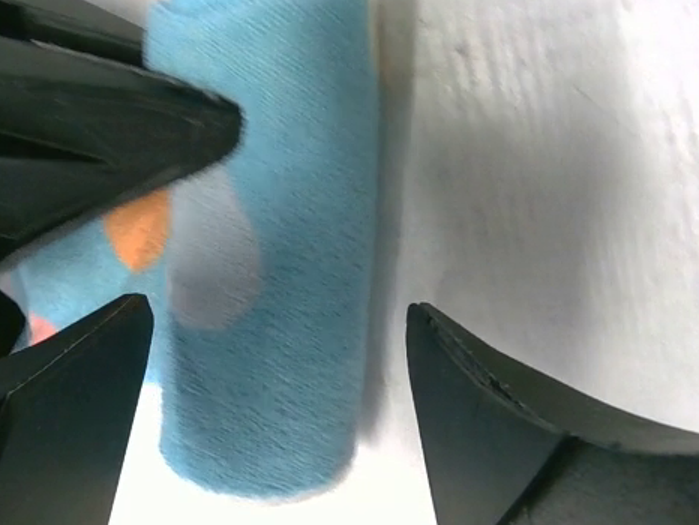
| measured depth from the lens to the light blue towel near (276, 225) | 14.7 cm |
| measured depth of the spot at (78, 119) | 13.6 cm |
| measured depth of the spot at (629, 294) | 14.9 cm |
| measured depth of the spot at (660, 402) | 15.3 cm |
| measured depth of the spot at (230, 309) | 15.3 cm |
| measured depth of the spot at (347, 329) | 15.9 cm |
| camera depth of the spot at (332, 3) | 13.3 cm |
